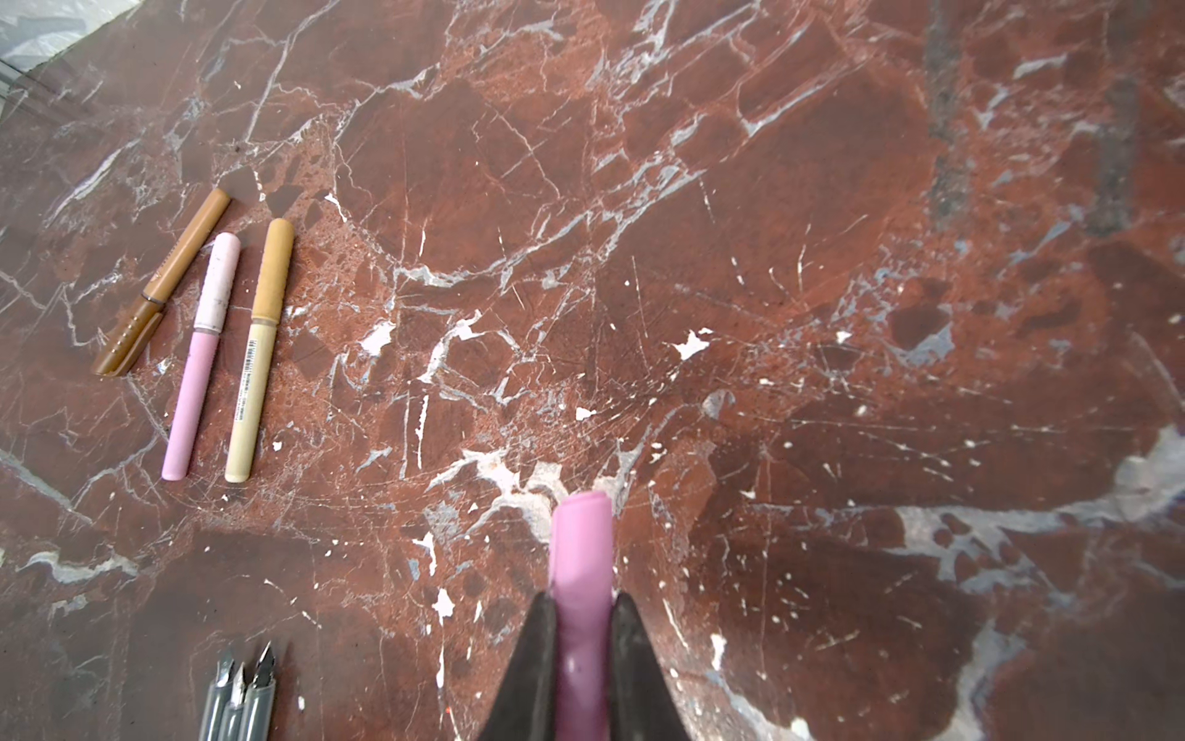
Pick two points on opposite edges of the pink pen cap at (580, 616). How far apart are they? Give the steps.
Physical span ≈ 1.1 cm
Opposite edges: (557, 616), (610, 616)
Apparent span = 610 − 557 = 53 px
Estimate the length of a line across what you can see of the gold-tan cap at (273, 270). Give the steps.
Physical span ≈ 5.7 cm
Opposite edges: (265, 319), (282, 219)
Apparent span = √((282 − 265)² + (319 − 219)²) = 101 px
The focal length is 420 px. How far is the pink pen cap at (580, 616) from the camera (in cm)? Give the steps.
Depth = focal length × physical span / apparent span = 420 × 1.1 / 53 = 8.7 cm
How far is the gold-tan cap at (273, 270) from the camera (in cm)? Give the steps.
Depth = focal length × physical span / apparent span = 420 × 5.7 / 101 = 23.7 cm
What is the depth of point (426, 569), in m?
0.180
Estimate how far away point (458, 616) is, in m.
0.171
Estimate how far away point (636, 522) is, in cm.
15.6
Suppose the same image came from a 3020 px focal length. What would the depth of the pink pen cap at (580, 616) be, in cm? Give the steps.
Depth = focal length × physical span / apparent span = 3020 × 1.1 / 53 = 62.7 cm
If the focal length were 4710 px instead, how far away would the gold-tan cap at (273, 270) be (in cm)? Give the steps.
Depth = focal length × physical span / apparent span = 4710 × 5.7 / 101 = 265.8 cm
